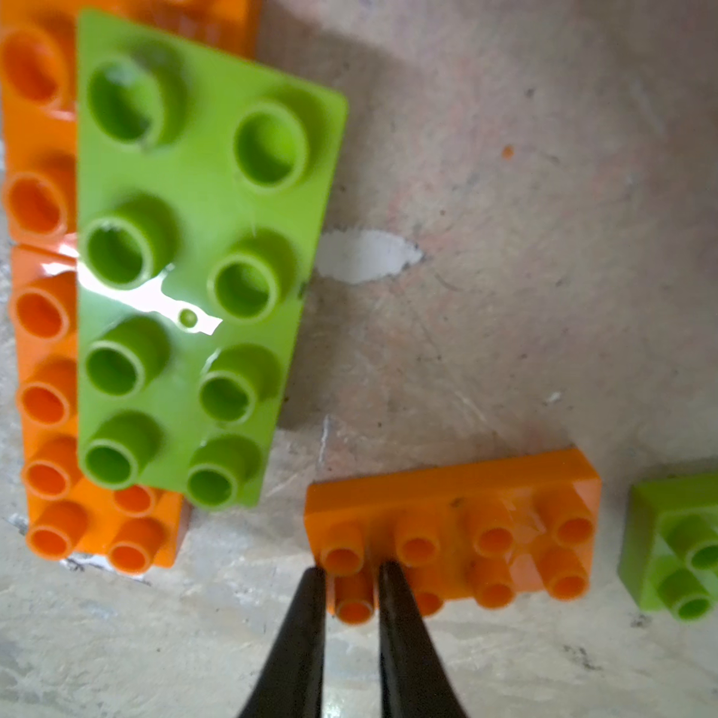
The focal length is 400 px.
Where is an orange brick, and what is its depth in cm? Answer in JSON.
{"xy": [484, 529], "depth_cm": 8.4}
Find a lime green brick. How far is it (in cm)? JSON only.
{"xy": [209, 138], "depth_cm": 5.0}
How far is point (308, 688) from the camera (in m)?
0.063
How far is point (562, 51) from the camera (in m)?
0.062
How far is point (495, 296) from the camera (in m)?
0.078
